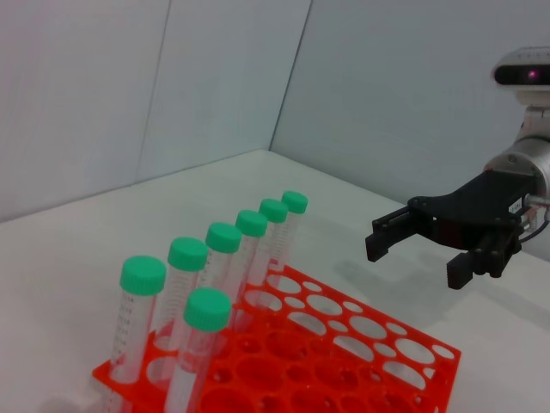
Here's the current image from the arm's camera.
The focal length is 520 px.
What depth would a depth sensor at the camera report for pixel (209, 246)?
31.0 centimetres
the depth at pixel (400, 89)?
90.0 centimetres
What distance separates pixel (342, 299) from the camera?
42.1 centimetres
